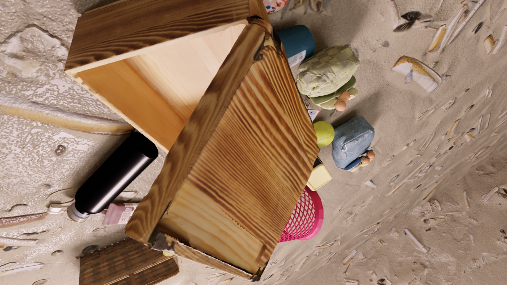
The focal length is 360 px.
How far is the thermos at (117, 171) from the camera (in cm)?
67.8
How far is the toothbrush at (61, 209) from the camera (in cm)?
76.1
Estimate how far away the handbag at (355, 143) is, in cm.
102.6
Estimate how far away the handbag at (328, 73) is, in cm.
69.1
